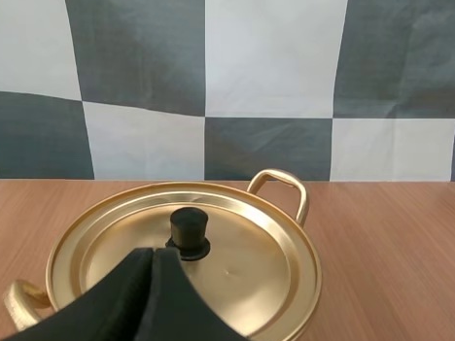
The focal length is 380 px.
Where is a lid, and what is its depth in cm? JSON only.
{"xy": [255, 274], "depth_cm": 23.3}
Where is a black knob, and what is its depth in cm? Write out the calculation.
Pixel: (188, 221)
Opposite edges: (188, 207), (188, 260)
Size in the image = 260 - 207 = 53 px
True size ≈ 3.3 cm
Distance = focal length · true size / size in the image = 380 · 3.3 / 53 = 23.7 cm
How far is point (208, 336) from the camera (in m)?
0.064
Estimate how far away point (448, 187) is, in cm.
46.1
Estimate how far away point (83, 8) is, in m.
0.419
